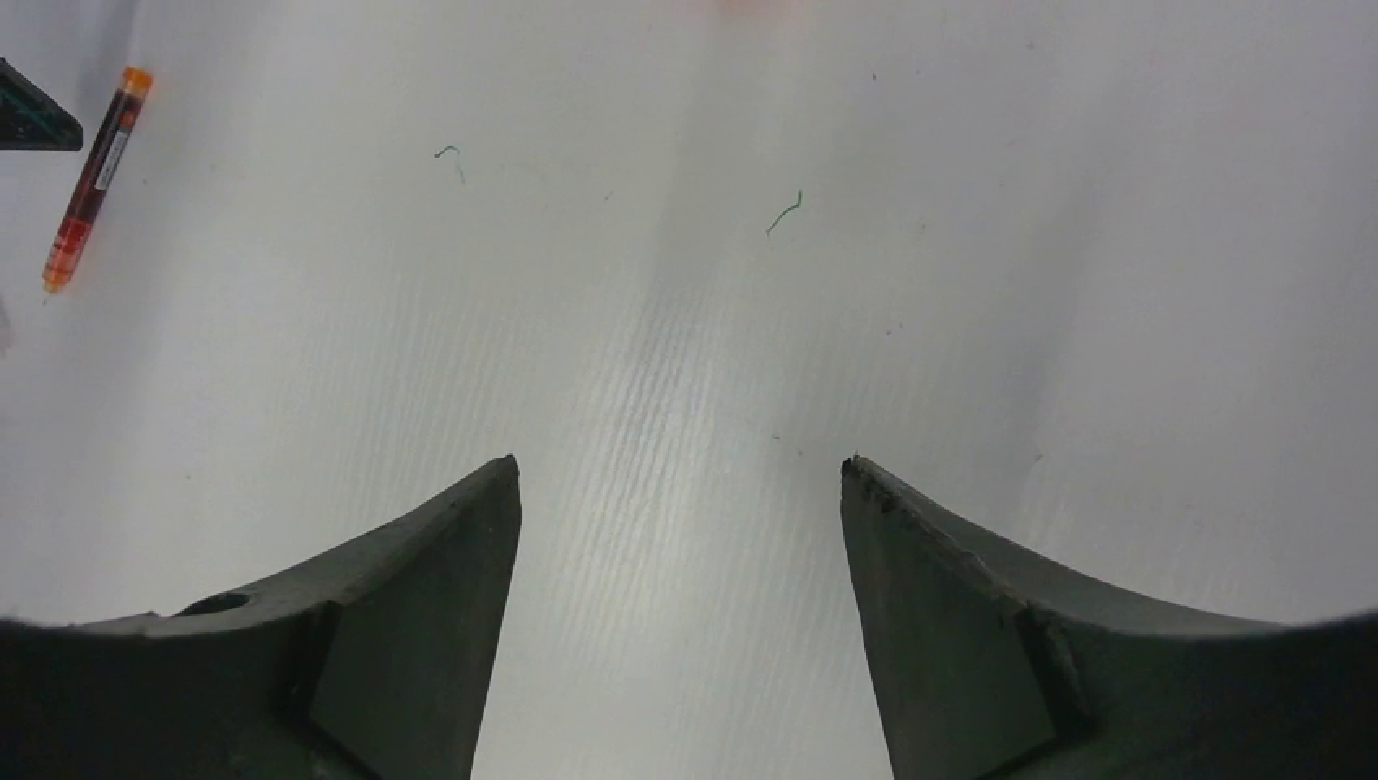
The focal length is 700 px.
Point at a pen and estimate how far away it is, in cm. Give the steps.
Position in the image: (108, 147)
Opposite edges: (48, 292), (139, 71)
Apparent span = sqrt((139 - 48)^2 + (292 - 71)^2) = 239 px
Physical span ≈ 11.9 cm
Distance from the camera = focal length * physical span / apparent span = 700 * 11.9 / 239 = 34.9 cm
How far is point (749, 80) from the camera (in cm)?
22.9
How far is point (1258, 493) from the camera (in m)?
0.184
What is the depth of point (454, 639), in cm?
10.6
